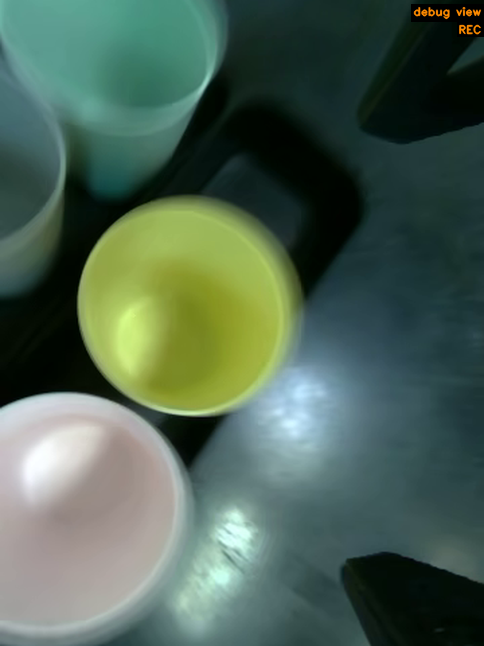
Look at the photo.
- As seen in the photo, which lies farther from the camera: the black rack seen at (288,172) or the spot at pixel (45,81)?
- The more distant is the black rack seen at (288,172).
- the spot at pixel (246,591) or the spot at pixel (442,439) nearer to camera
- I'd say the spot at pixel (246,591).
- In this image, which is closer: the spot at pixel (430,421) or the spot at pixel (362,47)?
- Closer: the spot at pixel (430,421)
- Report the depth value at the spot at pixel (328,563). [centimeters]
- I'd estimate 23.6 cm.
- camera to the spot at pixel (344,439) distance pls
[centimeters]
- Looks like 25.6 cm.
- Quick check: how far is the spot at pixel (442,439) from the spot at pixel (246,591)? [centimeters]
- Roughly 15.3 cm in a straight line.
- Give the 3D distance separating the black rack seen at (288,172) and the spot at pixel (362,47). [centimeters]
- Roughly 12.0 cm in a straight line.
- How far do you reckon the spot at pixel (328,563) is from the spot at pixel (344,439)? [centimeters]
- approx 7.2 cm
